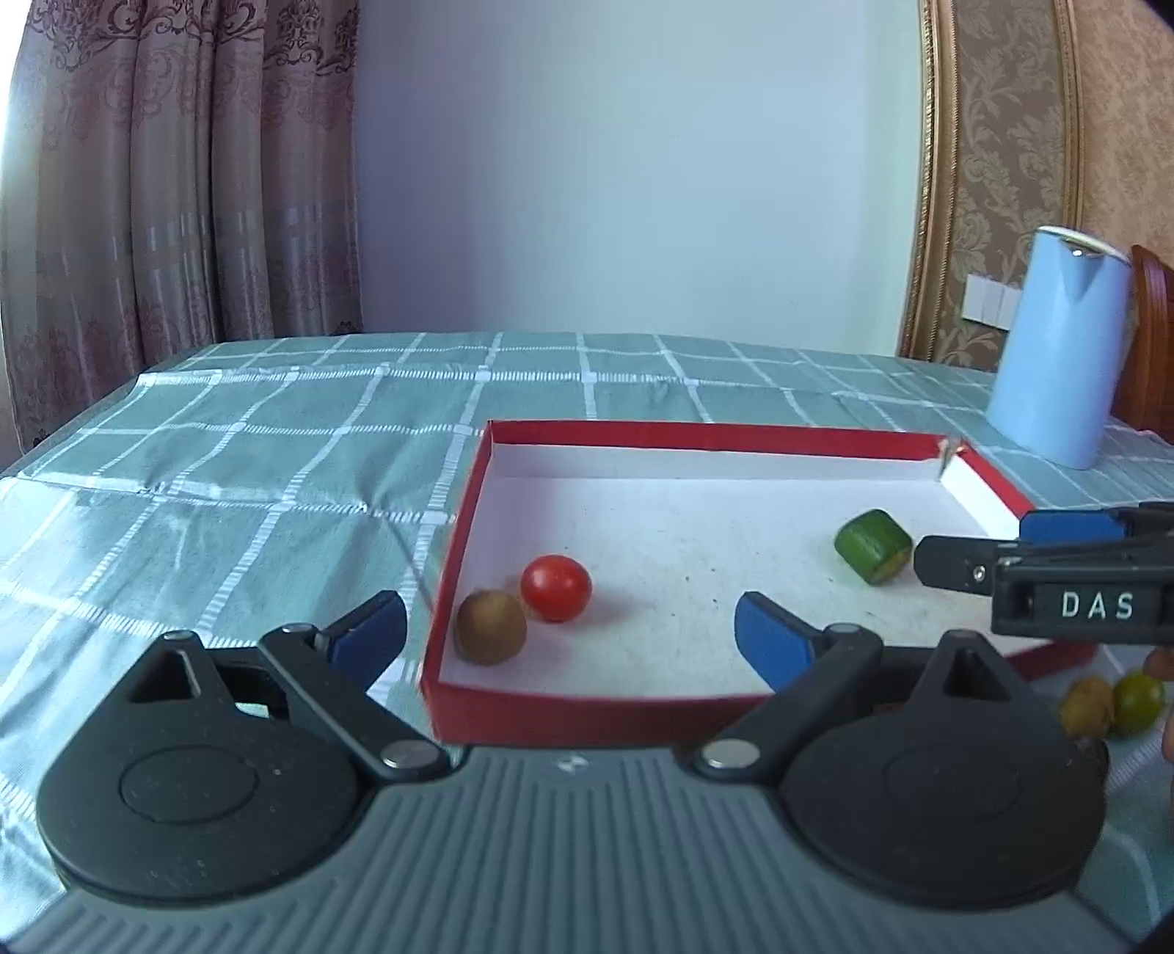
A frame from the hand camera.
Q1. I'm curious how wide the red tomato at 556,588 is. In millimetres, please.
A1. 28 millimetres

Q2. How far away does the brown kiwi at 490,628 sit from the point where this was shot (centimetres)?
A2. 18.4 centimetres

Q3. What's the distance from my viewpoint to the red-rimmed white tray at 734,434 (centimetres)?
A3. 31.8 centimetres

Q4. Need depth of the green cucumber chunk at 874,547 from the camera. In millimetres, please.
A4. 230 millimetres

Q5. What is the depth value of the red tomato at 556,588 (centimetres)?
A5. 20.7 centimetres

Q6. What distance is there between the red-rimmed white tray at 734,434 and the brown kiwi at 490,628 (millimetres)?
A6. 199 millimetres

